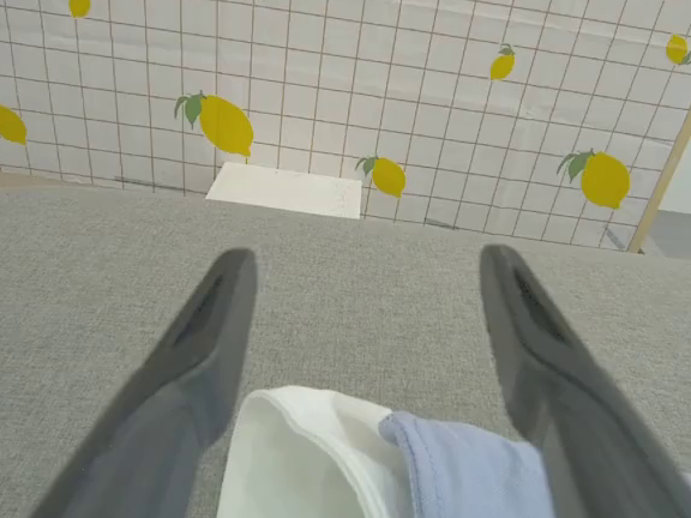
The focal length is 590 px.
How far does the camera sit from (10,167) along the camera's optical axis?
0.938m

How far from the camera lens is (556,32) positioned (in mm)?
784

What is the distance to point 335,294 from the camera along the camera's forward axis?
0.327 metres

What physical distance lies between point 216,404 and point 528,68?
2.727 feet

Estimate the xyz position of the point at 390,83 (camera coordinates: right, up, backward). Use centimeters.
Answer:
(6.4, 25.5, -83.3)

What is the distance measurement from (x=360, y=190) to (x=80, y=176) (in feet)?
1.477

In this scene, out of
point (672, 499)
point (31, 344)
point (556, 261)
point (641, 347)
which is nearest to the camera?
point (672, 499)

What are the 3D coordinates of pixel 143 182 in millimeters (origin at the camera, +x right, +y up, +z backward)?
(-327, 125, -938)

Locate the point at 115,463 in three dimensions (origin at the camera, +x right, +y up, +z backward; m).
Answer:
(-0.027, -0.024, -0.069)

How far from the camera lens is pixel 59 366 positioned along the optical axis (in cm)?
26.2

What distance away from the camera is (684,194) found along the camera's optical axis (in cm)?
109.4

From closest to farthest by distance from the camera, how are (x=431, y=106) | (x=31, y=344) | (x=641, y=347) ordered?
(x=31, y=344) < (x=641, y=347) < (x=431, y=106)

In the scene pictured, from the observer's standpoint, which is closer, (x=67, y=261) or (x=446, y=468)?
(x=446, y=468)

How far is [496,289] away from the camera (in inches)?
3.85

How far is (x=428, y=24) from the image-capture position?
78.3 centimetres

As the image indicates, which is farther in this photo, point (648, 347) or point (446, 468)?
point (648, 347)

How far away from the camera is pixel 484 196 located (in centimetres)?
93.1

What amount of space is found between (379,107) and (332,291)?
581 millimetres

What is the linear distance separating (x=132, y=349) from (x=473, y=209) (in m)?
0.746

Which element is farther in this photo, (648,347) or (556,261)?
(556,261)

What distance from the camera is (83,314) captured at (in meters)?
0.292

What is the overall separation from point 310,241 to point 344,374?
12.3 cm
